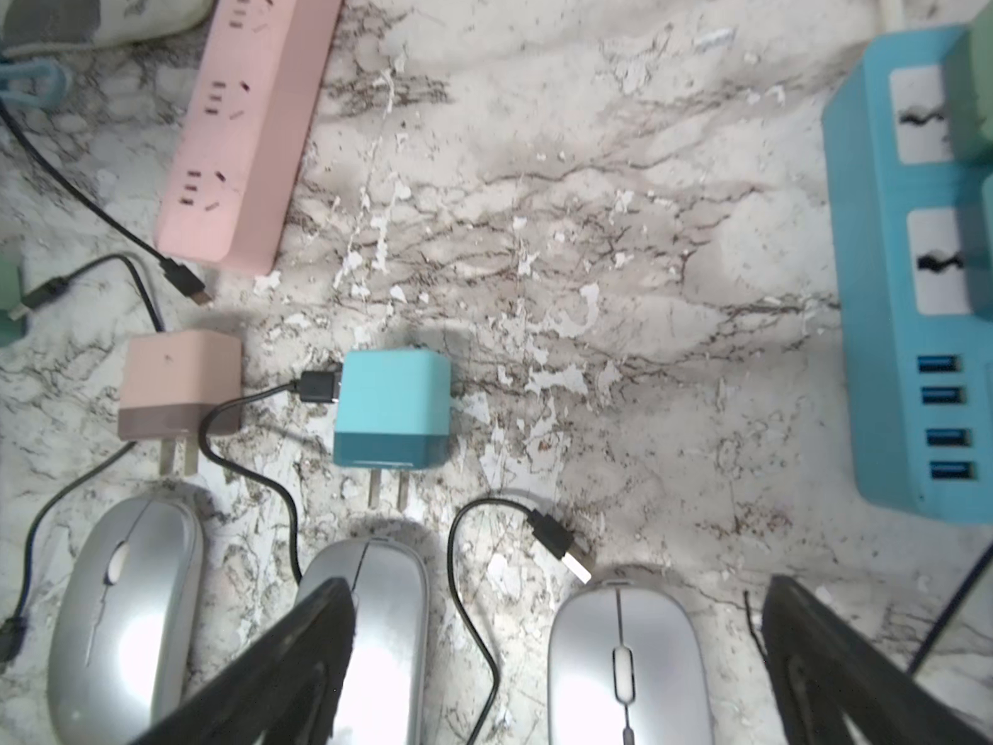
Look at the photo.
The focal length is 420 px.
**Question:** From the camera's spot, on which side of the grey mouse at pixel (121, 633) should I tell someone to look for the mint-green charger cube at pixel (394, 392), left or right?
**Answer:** right

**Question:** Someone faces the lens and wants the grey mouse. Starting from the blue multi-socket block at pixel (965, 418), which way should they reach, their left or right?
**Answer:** right

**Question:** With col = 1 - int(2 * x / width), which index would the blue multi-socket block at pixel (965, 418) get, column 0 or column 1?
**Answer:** column 0

